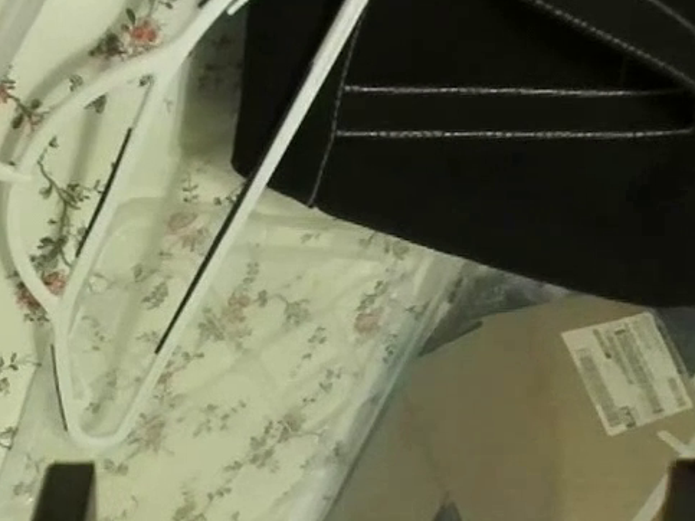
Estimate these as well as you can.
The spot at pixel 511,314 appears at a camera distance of 103.6 centimeters.
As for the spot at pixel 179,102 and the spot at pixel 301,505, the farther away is the spot at pixel 301,505.
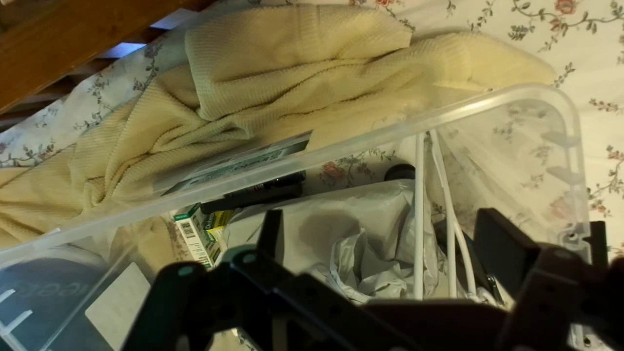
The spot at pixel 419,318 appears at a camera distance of 9.0 centimeters.
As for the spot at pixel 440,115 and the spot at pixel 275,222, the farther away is the spot at pixel 440,115.
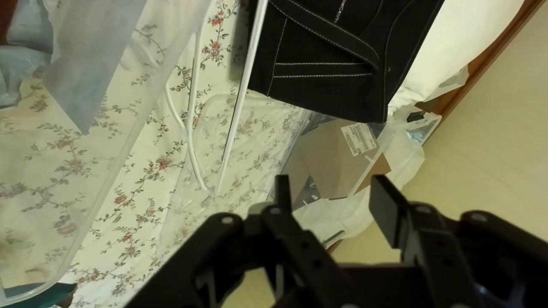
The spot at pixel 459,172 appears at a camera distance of 157.2 centimeters.
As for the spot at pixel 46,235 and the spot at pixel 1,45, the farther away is the spot at pixel 46,235.
